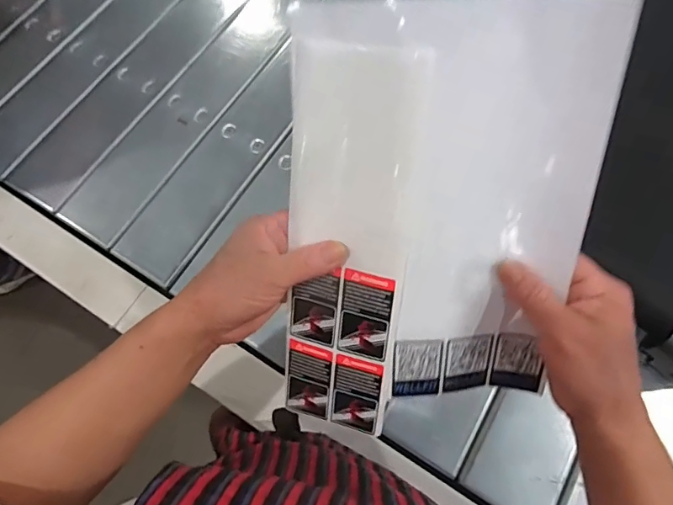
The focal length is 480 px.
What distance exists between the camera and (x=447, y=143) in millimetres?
267

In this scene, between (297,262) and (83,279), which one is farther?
(83,279)

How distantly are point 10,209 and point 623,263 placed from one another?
83.8 cm

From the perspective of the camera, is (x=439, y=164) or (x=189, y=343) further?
(x=189, y=343)

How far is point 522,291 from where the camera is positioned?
29.6 centimetres

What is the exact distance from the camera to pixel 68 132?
2.348 feet

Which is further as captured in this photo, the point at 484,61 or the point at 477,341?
the point at 477,341

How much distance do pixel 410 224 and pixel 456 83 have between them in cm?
8.5

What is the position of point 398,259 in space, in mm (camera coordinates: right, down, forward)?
(39, 4, 299)

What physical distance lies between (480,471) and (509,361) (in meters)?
0.239

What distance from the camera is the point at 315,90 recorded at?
0.271 metres

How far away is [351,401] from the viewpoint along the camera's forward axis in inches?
14.03

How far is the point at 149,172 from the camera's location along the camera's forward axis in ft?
2.164

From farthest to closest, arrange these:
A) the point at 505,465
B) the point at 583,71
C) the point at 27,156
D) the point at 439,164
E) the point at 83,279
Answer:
the point at 27,156, the point at 83,279, the point at 505,465, the point at 439,164, the point at 583,71

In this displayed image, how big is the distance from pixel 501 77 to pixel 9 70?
0.830 meters

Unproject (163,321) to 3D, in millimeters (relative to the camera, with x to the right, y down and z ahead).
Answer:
(-107, 42, 305)

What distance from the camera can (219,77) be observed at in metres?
0.710

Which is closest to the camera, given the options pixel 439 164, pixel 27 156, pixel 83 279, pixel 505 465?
pixel 439 164

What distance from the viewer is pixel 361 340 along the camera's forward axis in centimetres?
32.9

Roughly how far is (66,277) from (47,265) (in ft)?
0.117

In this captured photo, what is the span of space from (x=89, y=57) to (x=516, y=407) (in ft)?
2.608

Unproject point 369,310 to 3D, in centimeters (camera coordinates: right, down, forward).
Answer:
(2.2, 3.7, 31.8)

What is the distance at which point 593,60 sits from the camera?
9.08 inches
